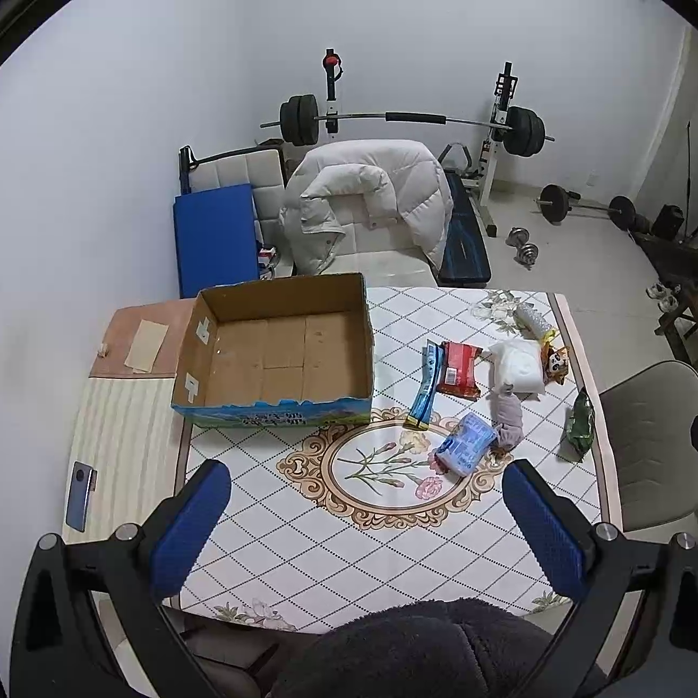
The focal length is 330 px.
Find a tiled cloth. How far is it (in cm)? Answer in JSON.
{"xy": [281, 563], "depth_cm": 45.5}
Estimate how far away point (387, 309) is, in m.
0.69
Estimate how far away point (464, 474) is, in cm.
49.9
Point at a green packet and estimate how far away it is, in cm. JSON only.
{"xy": [582, 417], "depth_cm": 52.4}
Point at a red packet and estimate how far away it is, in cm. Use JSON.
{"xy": [457, 379], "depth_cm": 58.0}
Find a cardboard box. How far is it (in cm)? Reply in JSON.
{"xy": [278, 352], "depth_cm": 64.1}
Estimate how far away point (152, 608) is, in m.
0.05
